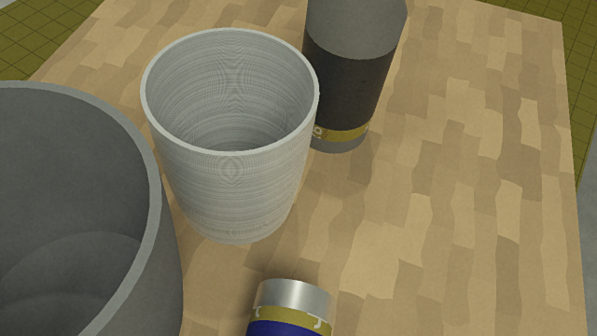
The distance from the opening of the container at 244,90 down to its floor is 11 centimeters.
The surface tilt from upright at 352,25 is 29 degrees.
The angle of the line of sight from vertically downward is 35 degrees.
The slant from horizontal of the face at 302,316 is 12 degrees.
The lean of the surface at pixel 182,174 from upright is 1 degree.
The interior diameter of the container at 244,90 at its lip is 8 centimeters.
